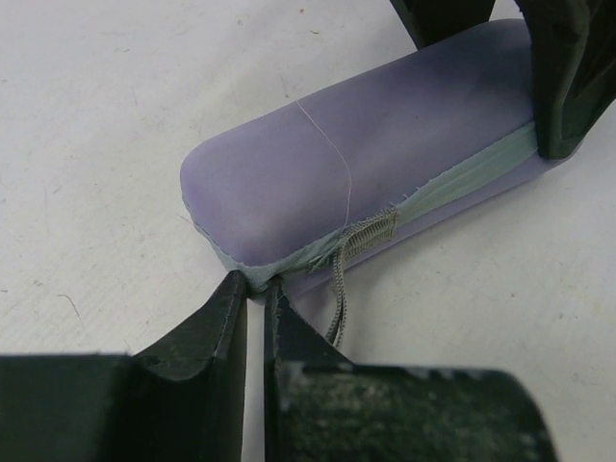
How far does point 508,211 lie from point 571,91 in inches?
2.58

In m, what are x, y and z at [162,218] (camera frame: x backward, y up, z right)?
(-0.214, 0.007, -0.077)

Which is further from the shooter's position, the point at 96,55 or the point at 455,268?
the point at 96,55

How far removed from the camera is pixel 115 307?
0.618 ft

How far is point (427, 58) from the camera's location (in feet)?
0.57

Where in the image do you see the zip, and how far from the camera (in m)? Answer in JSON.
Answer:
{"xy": [463, 178], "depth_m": 0.165}

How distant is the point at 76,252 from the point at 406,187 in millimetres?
166

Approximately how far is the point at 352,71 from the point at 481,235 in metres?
0.13

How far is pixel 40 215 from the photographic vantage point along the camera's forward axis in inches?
8.66

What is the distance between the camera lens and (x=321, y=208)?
5.49 inches

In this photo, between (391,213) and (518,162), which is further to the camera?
(518,162)

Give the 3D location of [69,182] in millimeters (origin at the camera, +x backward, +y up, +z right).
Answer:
(-231, 28, -139)

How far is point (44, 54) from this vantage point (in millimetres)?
301

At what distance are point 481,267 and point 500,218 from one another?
0.093ft

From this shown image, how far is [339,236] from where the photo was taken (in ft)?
0.48

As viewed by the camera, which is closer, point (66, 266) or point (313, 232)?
point (313, 232)

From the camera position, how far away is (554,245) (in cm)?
19.5

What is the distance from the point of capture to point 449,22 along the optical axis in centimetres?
19.6
